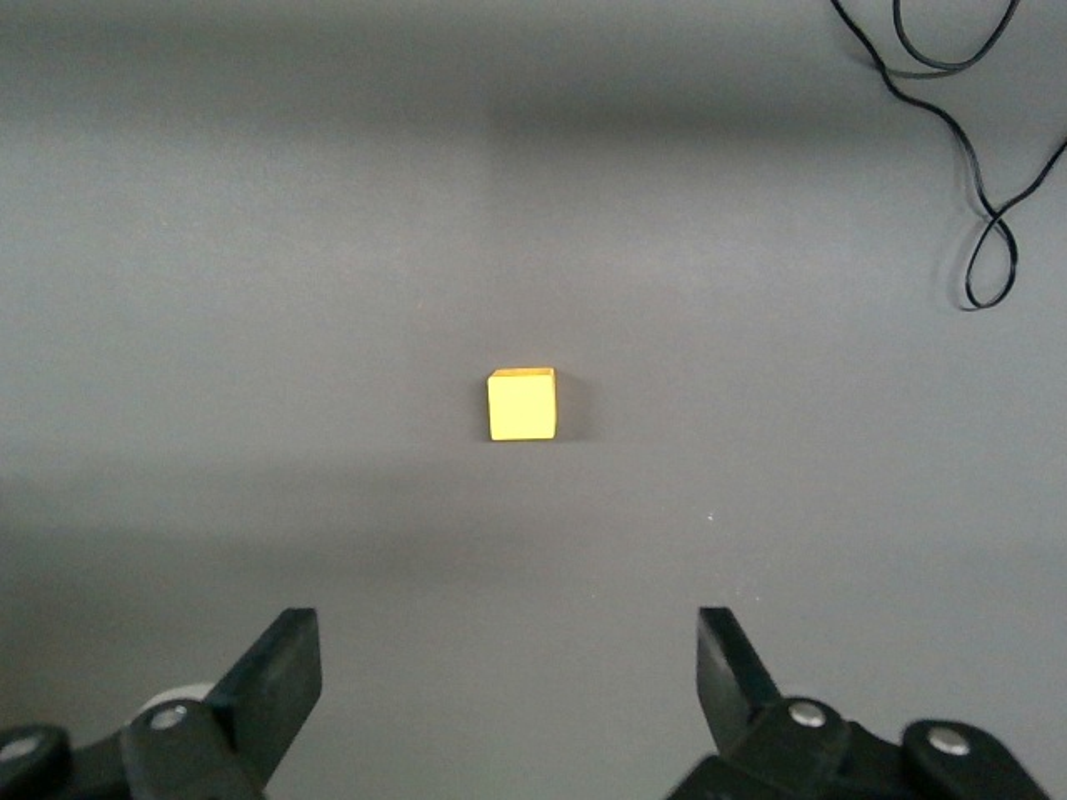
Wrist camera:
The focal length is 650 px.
- the yellow block width: 0.052 m
